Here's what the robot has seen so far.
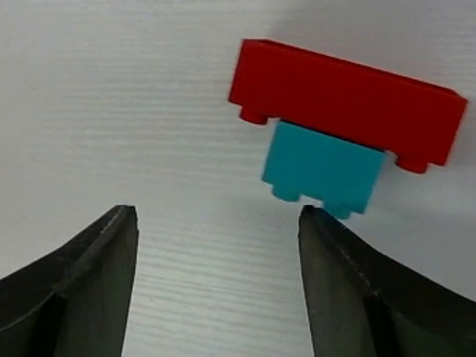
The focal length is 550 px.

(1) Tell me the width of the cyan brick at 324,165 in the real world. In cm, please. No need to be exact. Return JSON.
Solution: {"value_cm": 2}
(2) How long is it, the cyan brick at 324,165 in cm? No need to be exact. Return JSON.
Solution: {"value_cm": 3}
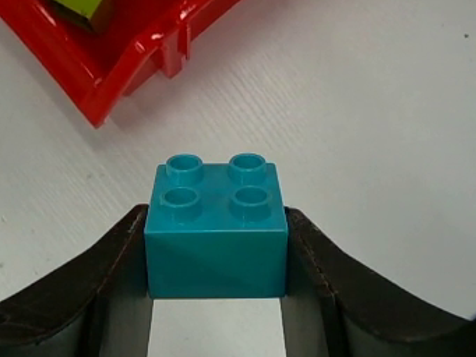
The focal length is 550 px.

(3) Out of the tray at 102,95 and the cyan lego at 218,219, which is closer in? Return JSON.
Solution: {"value": "cyan lego"}
